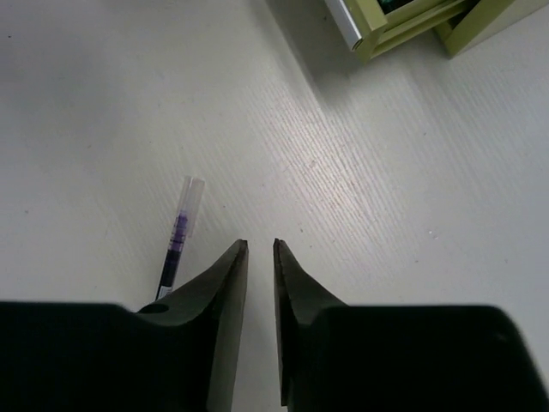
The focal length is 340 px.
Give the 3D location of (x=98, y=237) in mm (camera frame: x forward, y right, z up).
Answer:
(256, -136, -20)

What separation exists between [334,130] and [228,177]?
0.089 m

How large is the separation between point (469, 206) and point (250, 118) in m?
0.180

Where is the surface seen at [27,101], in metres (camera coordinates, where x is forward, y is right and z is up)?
(0.259, -0.193, 0.085)

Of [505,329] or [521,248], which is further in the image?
[521,248]

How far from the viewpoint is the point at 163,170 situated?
0.257 meters

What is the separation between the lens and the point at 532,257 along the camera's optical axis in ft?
0.832

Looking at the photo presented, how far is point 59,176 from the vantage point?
25.8 cm

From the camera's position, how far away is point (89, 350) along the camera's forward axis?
0.031 meters

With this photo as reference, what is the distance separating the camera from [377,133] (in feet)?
0.841

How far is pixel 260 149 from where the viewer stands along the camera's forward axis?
0.842ft

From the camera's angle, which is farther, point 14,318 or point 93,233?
point 93,233

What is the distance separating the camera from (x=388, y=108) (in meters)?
0.257

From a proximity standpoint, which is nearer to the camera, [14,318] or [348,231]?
[14,318]

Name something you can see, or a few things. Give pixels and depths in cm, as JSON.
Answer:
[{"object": "purple pen", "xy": [178, 233], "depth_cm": 25.2}]

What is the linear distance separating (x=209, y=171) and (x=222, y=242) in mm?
55

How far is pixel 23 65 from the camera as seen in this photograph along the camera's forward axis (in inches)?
10.21

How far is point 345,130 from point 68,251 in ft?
0.762
